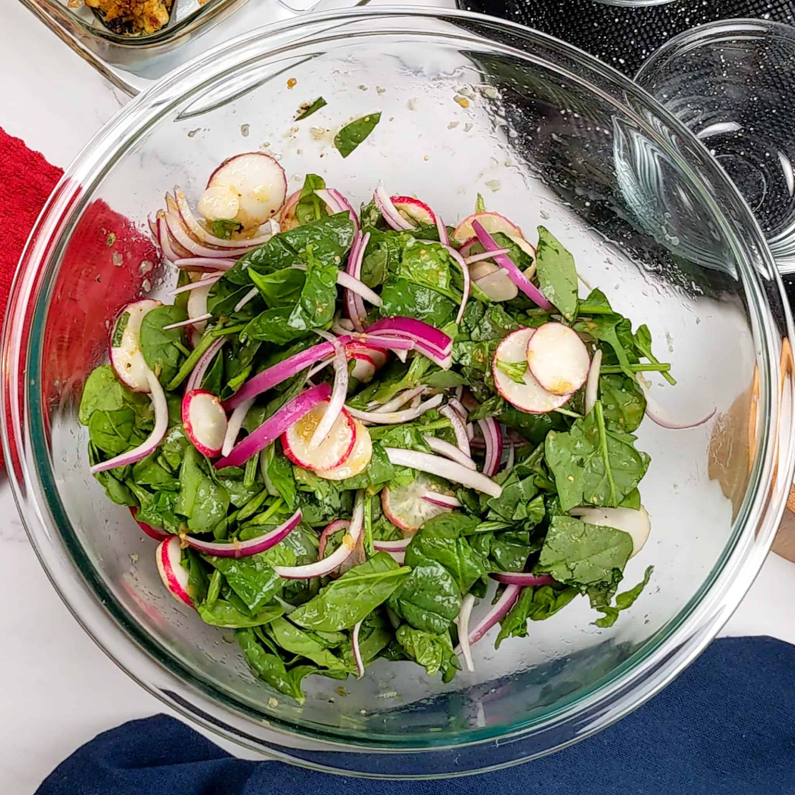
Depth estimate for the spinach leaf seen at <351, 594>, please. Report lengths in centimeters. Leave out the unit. 47
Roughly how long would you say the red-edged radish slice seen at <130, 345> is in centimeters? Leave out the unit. 3
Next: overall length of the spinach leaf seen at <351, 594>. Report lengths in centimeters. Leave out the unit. 5
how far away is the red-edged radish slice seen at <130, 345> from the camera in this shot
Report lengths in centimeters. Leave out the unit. 50
